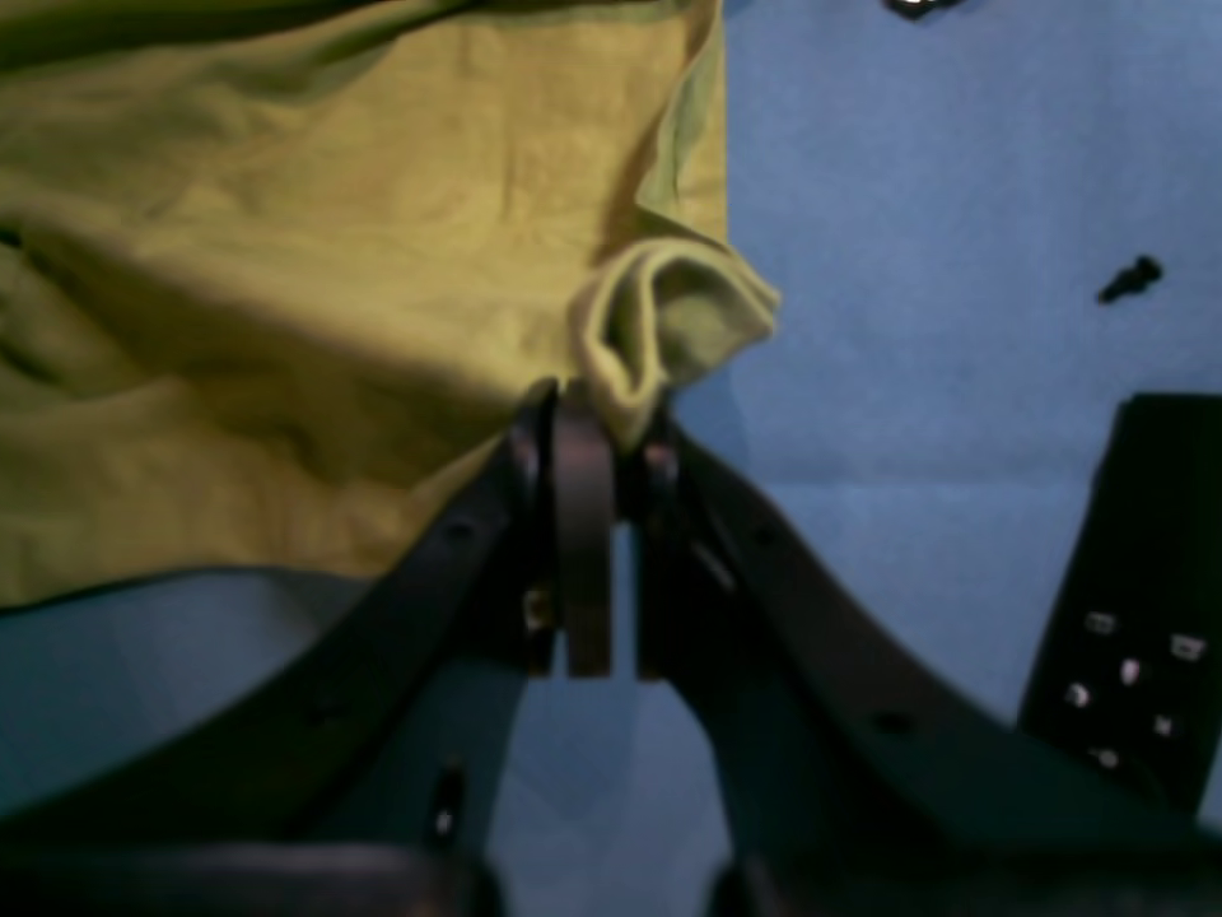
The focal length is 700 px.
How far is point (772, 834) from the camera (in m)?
0.07
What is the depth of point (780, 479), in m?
0.22
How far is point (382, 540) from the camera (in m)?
0.20
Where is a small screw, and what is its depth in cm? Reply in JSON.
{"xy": [1144, 271], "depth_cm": 21.6}
